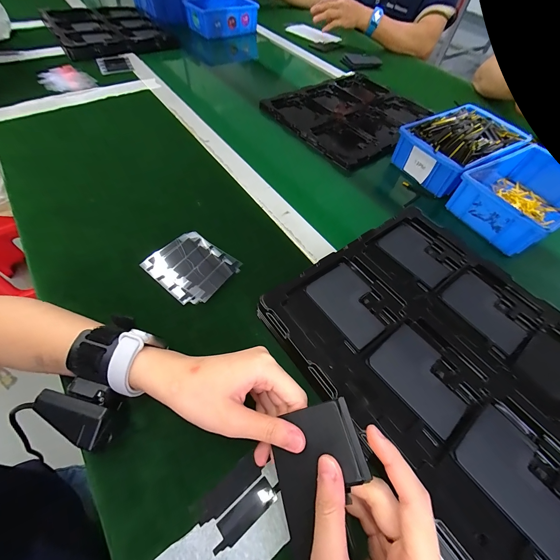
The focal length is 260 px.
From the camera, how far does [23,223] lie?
1.160 ft

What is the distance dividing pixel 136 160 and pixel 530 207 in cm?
66.6

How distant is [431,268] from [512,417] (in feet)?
0.579

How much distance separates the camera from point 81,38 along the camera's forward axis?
26.10 inches

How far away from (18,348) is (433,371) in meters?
0.390

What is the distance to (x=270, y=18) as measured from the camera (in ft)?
3.531

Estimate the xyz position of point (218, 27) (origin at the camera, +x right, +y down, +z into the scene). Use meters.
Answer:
(-0.200, -0.820, 0.846)

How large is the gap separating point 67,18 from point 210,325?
98.1 cm

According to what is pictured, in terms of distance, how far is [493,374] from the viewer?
263mm

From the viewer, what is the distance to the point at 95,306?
307 millimetres

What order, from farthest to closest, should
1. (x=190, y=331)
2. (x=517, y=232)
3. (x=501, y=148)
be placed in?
(x=501, y=148)
(x=517, y=232)
(x=190, y=331)

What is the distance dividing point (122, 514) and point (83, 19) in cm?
114.4

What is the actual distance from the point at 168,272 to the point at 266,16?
1.286 metres

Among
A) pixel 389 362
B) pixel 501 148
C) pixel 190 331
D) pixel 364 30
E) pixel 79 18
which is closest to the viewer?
pixel 389 362

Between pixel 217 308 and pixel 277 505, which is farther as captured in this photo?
pixel 217 308

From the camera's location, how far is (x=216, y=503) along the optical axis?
21.5 cm

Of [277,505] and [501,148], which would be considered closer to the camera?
[277,505]

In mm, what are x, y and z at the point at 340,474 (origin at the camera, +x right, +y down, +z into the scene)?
(38, 121, 162)

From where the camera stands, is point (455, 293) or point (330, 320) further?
point (455, 293)

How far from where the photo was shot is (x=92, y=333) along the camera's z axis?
0.722ft

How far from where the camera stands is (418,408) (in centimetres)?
24.3

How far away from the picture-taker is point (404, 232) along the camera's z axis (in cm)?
37.4

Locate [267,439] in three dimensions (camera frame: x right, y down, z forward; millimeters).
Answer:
(-9, 113, 185)
